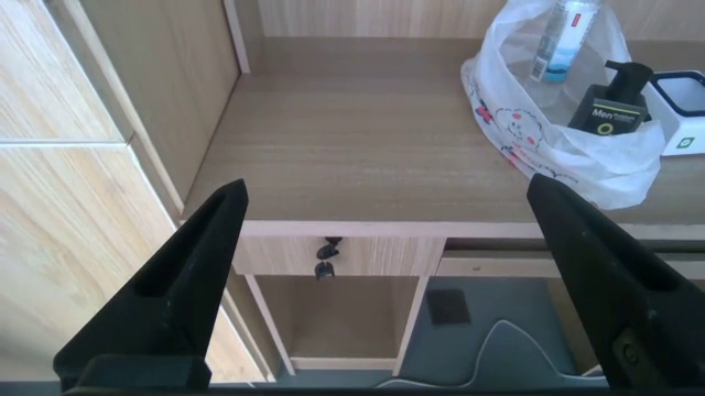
distant one of the spot at pixel (367, 94), the spot at pixel (378, 296):
The spot at pixel (378, 296)
the spot at pixel (82, 145) observed depth:
13.3 inches
the spot at pixel (402, 329) depth (from camera):
30.7 inches
the spot at pixel (129, 265) camera distance:
19.2 inches
estimated depth of the spot at pixel (98, 160):
13.8 inches
real distance the spot at pixel (378, 296) to the spot at pixel (82, 145):
30.3 inches
